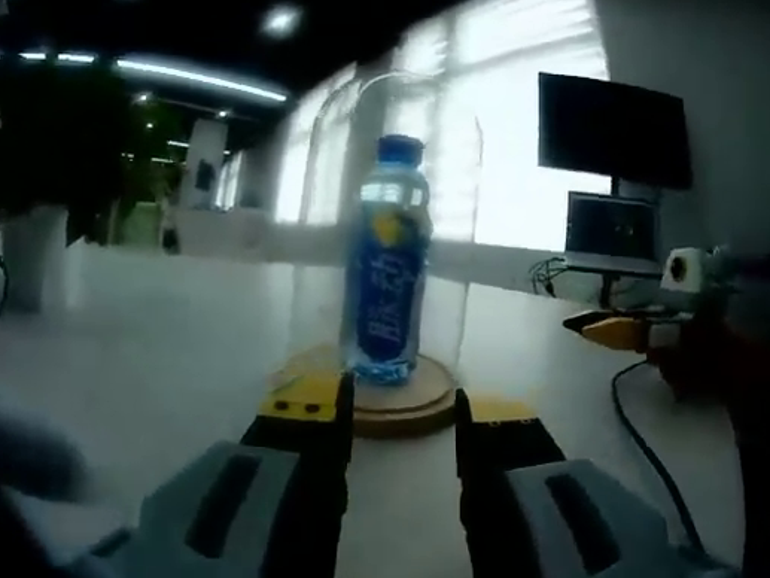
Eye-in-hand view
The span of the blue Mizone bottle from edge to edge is 2.2 inches.
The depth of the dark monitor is 36.5 inches.
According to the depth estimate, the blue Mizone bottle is 9.5 inches from the camera.
